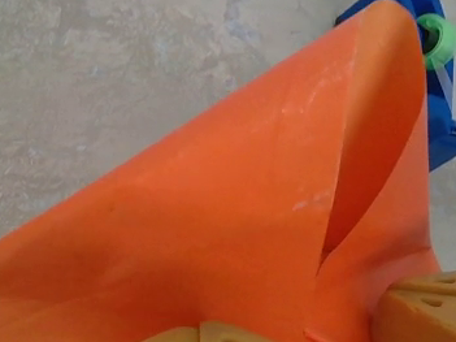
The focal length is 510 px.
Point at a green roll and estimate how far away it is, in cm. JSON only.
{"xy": [442, 42], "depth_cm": 38.4}
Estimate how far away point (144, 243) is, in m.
0.100
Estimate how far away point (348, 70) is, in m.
0.105
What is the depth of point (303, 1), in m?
0.444
